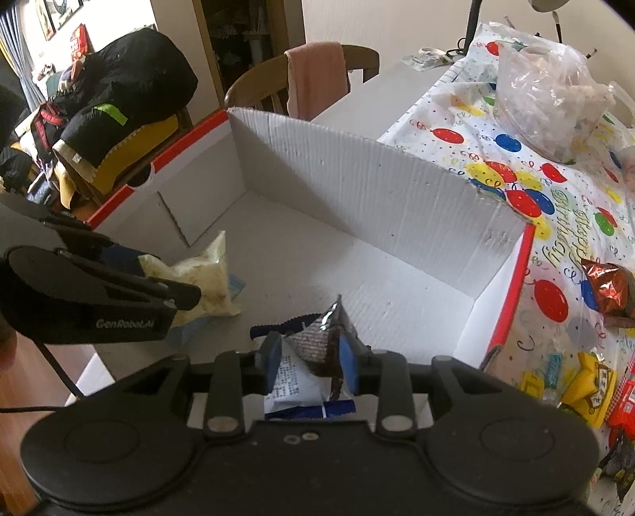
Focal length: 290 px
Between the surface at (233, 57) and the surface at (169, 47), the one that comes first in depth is the surface at (169, 47).
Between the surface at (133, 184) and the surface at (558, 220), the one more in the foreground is the surface at (133, 184).
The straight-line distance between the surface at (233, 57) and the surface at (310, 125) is 320.0cm.
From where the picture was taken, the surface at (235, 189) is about 31.2cm away.
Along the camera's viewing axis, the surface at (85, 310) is 8.3cm out.
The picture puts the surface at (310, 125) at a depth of 21.3cm.
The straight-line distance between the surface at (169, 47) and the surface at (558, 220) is 188.1cm.
